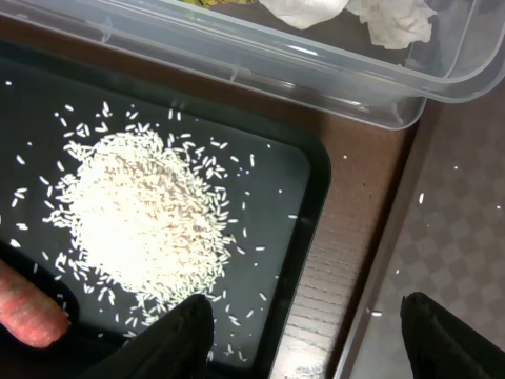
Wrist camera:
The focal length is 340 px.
How far in front of the end effector tip, along its axis, is the black tray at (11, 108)? Answer: 0.150 meters.
Move the end effector until it points at the black tray — how far in each direction, sideways and vertical? Answer: 0.191 meters to the left and 0.023 meters up.
